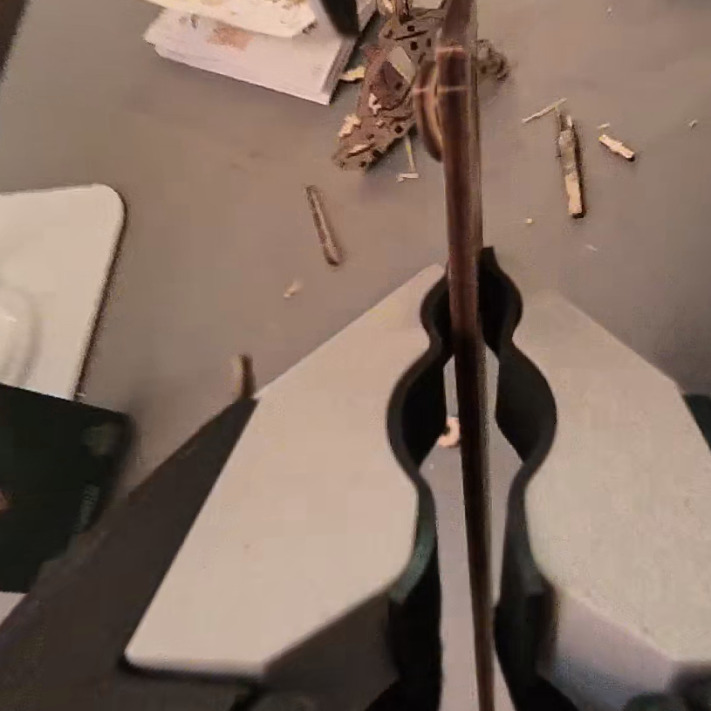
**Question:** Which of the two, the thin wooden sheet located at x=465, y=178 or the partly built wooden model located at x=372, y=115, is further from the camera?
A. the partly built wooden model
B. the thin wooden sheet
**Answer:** A

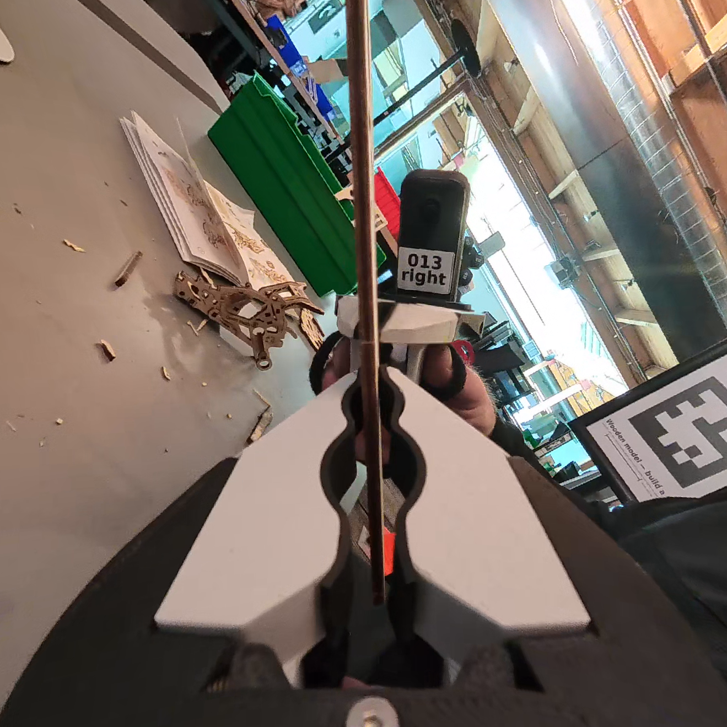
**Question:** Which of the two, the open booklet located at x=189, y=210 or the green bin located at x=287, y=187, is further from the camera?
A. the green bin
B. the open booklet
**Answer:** A

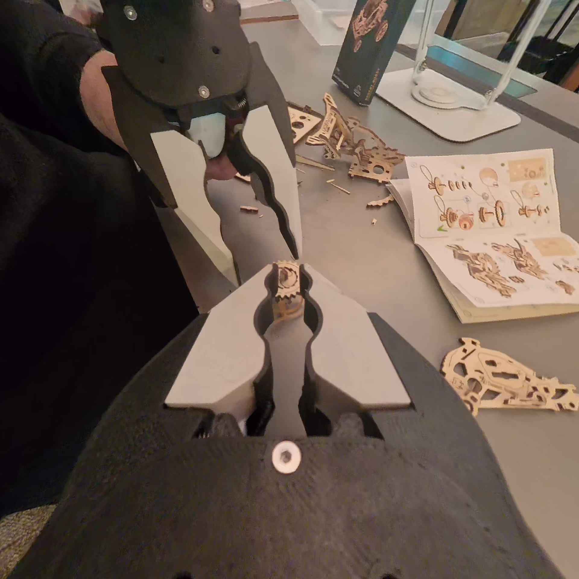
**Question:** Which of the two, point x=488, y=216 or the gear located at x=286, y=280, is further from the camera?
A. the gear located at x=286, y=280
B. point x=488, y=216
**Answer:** B

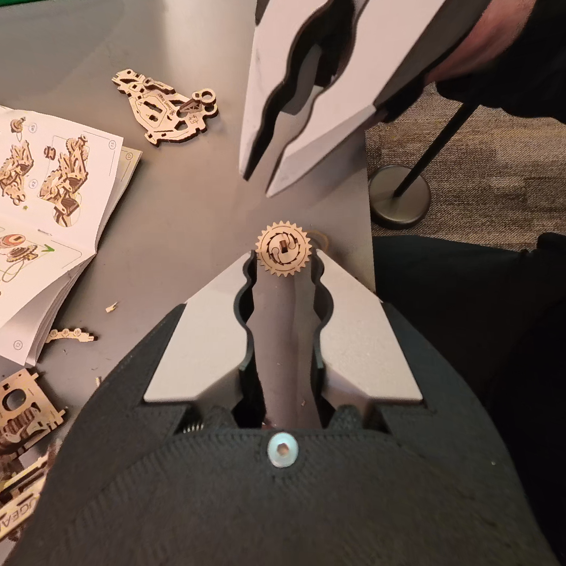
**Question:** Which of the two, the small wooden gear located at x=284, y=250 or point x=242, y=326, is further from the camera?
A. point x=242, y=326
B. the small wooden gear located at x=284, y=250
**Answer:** B

